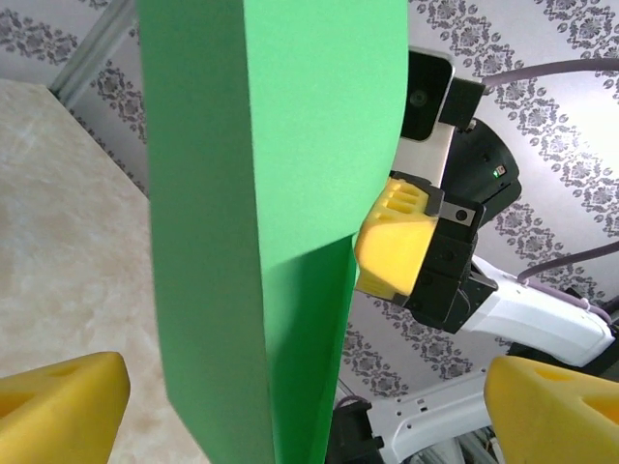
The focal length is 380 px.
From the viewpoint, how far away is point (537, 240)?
0.69 meters

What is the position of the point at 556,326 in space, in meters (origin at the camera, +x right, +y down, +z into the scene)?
(0.247, 0.089, 0.367)

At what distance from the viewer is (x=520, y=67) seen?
634mm

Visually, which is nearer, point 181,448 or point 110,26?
point 181,448

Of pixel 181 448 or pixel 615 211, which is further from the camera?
pixel 615 211

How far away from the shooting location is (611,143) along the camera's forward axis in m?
0.63

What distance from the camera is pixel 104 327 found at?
453 mm

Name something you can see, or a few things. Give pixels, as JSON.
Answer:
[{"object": "green paper", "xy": [250, 194]}]

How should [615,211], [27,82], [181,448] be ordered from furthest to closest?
[27,82], [615,211], [181,448]

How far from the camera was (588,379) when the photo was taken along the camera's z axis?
0.08 meters

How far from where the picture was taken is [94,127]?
78.8 cm

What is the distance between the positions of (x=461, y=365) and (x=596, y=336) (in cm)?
41.7

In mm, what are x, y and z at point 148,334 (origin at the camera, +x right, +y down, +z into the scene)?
(-204, 131, 499)

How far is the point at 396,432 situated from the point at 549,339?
0.640 ft

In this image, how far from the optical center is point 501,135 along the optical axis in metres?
0.66

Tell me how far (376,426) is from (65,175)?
573 millimetres

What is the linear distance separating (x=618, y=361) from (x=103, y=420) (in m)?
0.47

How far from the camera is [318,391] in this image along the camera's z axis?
11.4 cm
